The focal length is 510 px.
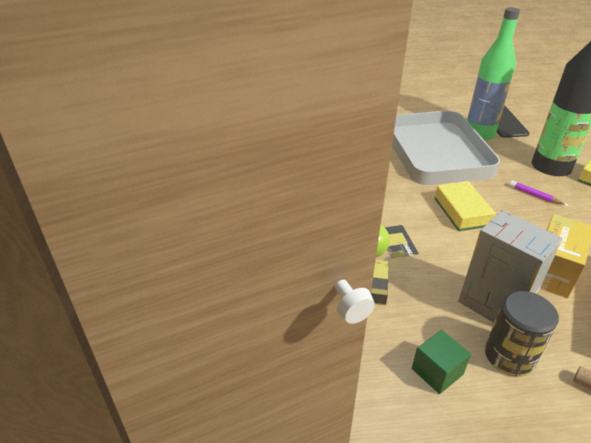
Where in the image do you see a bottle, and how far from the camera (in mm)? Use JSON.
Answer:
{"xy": [574, 107], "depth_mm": 1038}

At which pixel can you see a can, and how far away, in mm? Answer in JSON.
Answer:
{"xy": [520, 332], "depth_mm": 686}

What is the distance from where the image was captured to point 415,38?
70.57 inches

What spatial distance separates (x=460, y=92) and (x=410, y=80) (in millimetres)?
154

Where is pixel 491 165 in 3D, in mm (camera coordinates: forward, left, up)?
(1161, -448, 129)

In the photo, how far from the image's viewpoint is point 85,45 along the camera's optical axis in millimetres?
206

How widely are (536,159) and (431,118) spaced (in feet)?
0.913

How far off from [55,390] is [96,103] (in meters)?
0.226

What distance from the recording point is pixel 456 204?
100.3cm

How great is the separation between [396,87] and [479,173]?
0.895 metres

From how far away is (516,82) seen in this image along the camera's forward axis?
151.4 centimetres

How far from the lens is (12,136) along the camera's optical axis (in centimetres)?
21.4

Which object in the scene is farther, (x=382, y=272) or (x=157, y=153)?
(x=382, y=272)

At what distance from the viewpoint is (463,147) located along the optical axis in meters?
1.226

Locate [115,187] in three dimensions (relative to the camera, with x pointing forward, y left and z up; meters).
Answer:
(0.249, 0.088, 0.017)

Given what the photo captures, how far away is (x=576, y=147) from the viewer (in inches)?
42.98

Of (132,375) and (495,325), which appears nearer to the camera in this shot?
(132,375)

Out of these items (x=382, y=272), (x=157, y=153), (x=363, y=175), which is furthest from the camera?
(x=382, y=272)

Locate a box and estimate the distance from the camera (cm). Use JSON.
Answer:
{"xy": [567, 255], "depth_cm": 82.6}

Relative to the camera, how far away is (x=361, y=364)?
760 millimetres
